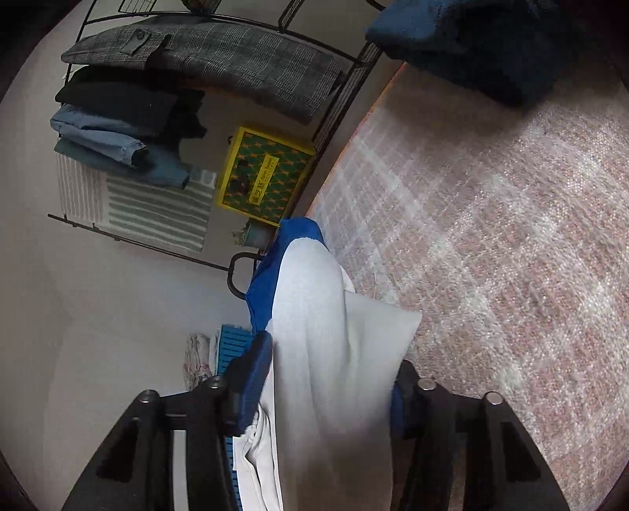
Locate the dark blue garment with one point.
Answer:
(471, 39)

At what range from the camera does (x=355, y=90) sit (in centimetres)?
59.6

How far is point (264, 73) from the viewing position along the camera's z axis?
0.47 m

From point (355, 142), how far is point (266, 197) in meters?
0.65

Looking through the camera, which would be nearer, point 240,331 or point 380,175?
point 380,175

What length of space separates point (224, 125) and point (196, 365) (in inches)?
78.22

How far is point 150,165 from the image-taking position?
56.4 centimetres

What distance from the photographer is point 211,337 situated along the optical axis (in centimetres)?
220.4

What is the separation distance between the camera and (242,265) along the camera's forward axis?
5.422 feet

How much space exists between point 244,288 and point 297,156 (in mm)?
1282

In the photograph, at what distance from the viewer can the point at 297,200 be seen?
868mm

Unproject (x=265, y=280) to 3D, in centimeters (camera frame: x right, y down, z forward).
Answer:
(-9.7, 1.5, 44.5)

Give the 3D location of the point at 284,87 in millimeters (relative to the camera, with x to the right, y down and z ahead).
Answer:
(-88, -489, 502)

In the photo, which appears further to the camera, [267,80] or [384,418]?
[267,80]

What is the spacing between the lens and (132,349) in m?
2.05

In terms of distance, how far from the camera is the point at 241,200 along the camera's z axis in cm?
85.6

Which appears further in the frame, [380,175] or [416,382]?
[380,175]

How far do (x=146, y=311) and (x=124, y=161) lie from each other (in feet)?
6.23
